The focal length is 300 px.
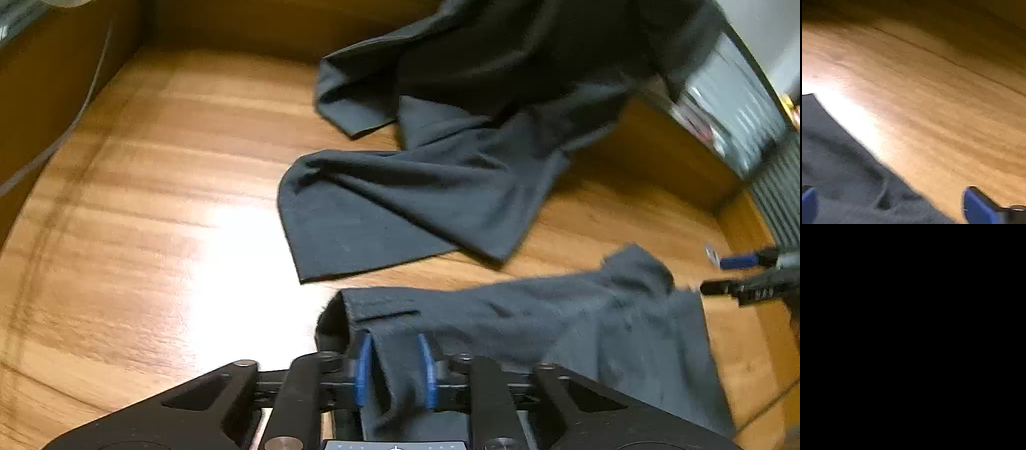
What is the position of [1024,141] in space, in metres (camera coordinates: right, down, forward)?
(0.101, 0.026, 0.261)

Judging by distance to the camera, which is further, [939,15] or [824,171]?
[939,15]

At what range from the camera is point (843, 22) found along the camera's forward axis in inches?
12.18

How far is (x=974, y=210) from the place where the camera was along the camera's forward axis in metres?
0.114

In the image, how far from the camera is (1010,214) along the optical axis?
0.094 metres

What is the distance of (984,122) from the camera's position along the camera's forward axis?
26.8 cm

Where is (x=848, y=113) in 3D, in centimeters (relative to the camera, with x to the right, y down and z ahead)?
(-5.9, 0.1, 26.7)

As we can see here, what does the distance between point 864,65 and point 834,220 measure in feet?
0.499

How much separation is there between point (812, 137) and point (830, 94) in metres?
0.059

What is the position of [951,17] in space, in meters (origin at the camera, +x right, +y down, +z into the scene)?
(0.042, -0.104, 0.319)

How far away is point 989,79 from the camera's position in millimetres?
287

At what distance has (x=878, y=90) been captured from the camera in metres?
0.278

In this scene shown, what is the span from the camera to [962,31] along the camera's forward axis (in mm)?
311

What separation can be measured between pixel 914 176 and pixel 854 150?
0.055 m

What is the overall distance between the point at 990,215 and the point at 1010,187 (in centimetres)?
15.6

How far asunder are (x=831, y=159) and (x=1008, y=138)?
0.154 metres

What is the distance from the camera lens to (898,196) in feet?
0.718

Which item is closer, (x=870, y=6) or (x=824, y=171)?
(x=824, y=171)

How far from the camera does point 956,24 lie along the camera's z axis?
0.315m

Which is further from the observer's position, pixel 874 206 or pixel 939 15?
pixel 939 15

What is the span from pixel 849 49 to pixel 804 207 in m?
0.217
